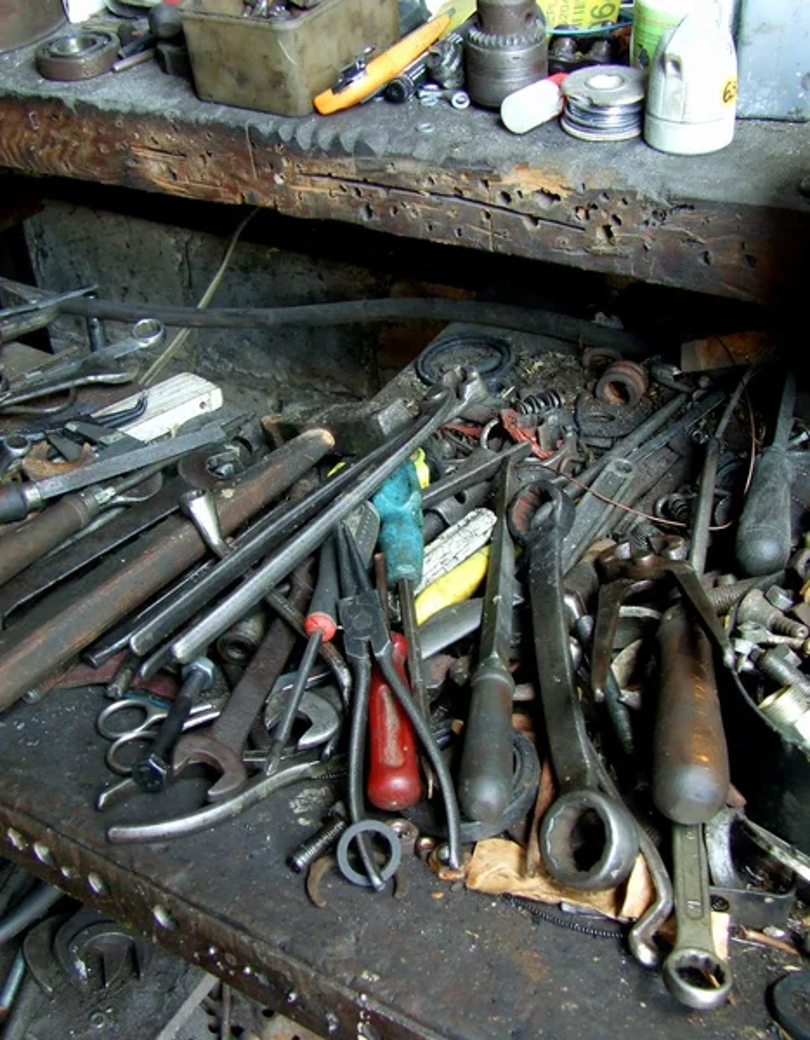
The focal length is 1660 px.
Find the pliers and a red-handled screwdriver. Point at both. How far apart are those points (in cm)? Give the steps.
Pliers: pixel (359, 661), depth ≈ 98.8 cm
Red-handled screwdriver: pixel (391, 742), depth ≈ 95.4 cm
Offset in the image plane ≈ 4.8 cm
Depth offset = 98.8 - 95.4 = 3.4 cm
Distance = sqrt(offset in the image plane^2 + depth offset^2) = sqrt(4.8^2 + 3.4^2) = 5.9 cm
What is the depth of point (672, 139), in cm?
115.5
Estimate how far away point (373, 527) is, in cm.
110.3
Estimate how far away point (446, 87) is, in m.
1.291
